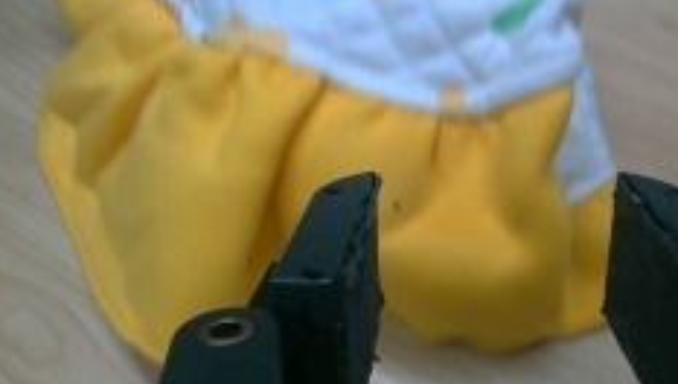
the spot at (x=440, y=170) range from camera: 14 centimetres.
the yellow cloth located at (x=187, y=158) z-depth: 16 centimetres.
